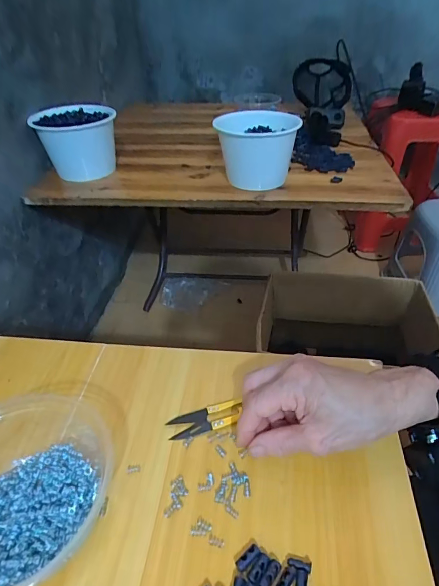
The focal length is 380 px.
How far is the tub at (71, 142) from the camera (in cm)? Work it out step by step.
Opposite edges: (26, 122), (113, 122)
True span ≈ 18.7 cm
Span in pixels = 113 - 26 = 87 px
Depth = focal length × true span / span in pixels = 380 × 18.7 / 87 = 81.7 cm
